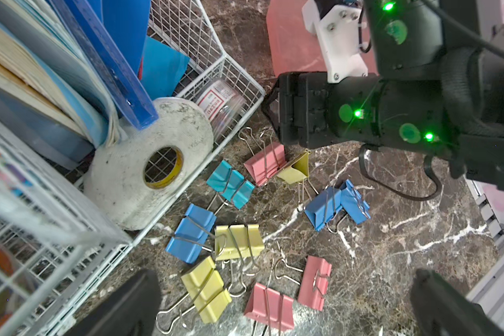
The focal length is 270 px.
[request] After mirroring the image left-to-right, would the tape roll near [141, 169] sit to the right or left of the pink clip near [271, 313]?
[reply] right
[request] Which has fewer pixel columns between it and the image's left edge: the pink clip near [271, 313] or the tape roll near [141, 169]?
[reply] the tape roll
